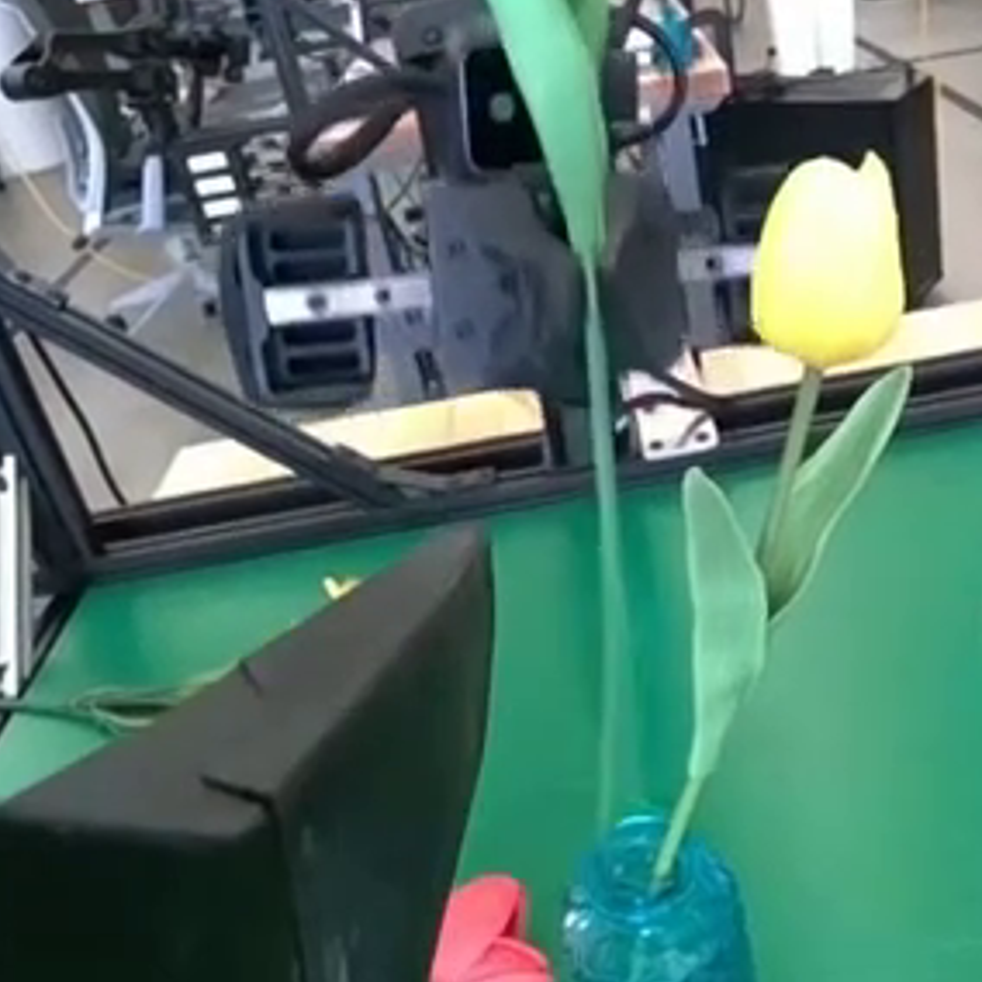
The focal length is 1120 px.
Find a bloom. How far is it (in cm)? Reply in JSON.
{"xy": [824, 267], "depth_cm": 23.9}
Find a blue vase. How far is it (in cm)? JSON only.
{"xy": [658, 945], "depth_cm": 30.7}
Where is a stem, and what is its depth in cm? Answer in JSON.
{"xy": [672, 838], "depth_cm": 31.2}
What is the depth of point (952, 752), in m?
0.506
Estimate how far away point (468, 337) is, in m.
0.327
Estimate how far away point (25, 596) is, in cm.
69.7
